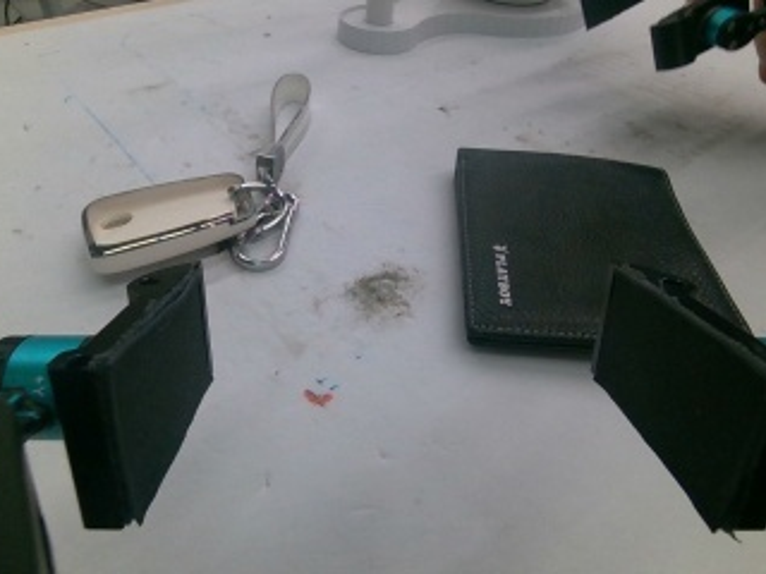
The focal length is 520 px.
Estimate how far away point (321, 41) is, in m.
0.373
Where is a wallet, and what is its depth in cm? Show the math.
Location: (566, 216)
Opposite edges: (463, 248), (702, 248)
Size in the image = 702 - 463 = 239 px
Real size ≈ 10.0 cm
Distance = focal length · real size / size in the image = 520 · 10.0 / 239 = 21.8 cm
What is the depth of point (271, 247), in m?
0.218
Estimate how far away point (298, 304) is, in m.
0.199
